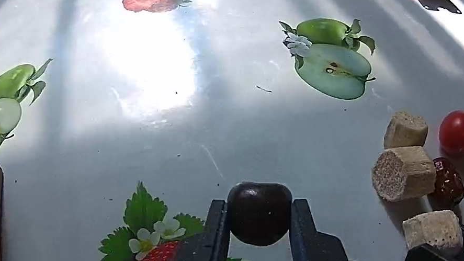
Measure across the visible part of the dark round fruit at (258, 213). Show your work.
Physical size ~ 2.4 cm
Endpoints: (257, 245), (260, 183)
Size in pixels = sqrt((260 - 257)**2 + (245 - 183)**2) = 62 px
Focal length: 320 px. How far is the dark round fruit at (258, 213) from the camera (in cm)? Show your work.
Distance = focal length * physical size / size in pixels = 320 * 2.4 / 62 = 12.4 cm
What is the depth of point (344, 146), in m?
0.189
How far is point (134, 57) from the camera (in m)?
0.223
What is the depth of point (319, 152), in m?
0.185
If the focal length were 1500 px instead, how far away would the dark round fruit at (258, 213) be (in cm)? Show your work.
Distance = focal length * physical size / size in pixels = 1500 * 2.4 / 62 = 58.1 cm
